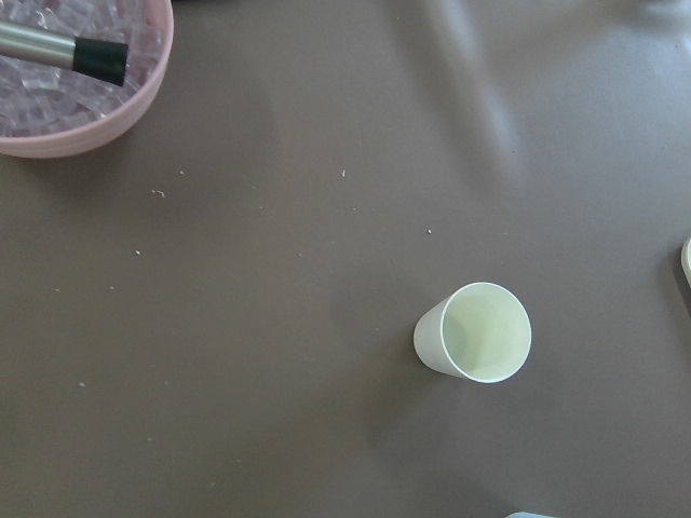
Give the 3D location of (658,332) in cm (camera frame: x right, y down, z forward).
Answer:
(32.5, 7.4, 52.2)

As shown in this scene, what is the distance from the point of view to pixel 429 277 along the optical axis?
0.474 m

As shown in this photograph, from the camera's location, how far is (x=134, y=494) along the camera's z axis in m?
0.373

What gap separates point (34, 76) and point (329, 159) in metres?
0.245

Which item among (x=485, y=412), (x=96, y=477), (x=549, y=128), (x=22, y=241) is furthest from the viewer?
(x=549, y=128)

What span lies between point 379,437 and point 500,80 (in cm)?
39.6

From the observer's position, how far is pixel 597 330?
50.5 cm

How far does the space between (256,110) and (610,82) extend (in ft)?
1.376

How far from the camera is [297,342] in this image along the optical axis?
1.407ft

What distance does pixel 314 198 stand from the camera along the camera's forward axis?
1.524 feet

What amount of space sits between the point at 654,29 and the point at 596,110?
0.170 m

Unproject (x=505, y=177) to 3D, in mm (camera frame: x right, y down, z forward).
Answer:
(166, -88, 522)

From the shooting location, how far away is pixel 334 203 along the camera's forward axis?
0.468 meters

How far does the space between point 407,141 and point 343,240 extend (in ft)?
0.412

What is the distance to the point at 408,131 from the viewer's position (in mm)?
506

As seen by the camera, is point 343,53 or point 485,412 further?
point 343,53

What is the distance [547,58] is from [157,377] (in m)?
0.532

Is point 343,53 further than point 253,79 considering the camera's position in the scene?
Yes

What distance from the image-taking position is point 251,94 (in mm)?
474

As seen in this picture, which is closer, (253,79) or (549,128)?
(253,79)

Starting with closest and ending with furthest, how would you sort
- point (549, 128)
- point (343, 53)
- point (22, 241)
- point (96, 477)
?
1. point (96, 477)
2. point (22, 241)
3. point (343, 53)
4. point (549, 128)

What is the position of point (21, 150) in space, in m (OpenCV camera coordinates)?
(-0.223, -0.076, 0.343)

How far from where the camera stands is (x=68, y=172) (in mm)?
417
